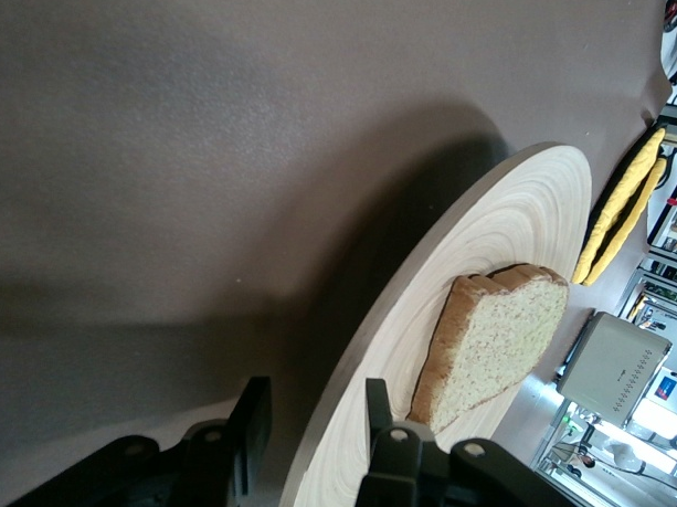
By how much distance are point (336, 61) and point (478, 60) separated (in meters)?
0.10

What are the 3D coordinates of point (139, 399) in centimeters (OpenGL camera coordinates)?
(-6.6, -4.8, -14.1)

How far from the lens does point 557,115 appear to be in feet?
1.05

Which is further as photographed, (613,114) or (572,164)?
(613,114)

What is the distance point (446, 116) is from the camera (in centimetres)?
20.8

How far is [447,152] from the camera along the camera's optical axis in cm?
22.4

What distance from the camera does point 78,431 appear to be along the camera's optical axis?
12.9cm

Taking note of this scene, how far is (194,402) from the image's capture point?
0.16 metres

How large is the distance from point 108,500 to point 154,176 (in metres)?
0.08

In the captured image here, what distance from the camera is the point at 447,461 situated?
0.11 meters

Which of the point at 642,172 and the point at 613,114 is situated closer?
the point at 613,114

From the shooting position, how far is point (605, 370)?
3.435ft

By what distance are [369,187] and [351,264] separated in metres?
0.04

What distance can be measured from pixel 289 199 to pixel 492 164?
168 millimetres

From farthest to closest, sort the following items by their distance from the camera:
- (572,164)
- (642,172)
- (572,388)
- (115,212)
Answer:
(572,388)
(642,172)
(572,164)
(115,212)

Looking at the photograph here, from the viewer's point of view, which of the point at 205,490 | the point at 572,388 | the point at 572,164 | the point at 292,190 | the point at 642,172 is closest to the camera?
the point at 205,490

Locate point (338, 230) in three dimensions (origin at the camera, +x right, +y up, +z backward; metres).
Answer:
(0.000, 0.010, -0.182)

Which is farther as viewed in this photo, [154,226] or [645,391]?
[645,391]

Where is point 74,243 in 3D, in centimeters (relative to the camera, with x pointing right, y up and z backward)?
(-6.6, 0.2, -10.7)

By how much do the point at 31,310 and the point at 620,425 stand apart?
124.3cm

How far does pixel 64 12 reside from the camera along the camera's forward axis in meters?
0.09

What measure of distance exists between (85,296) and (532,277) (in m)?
0.27

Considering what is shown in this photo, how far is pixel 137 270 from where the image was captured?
12.2 centimetres
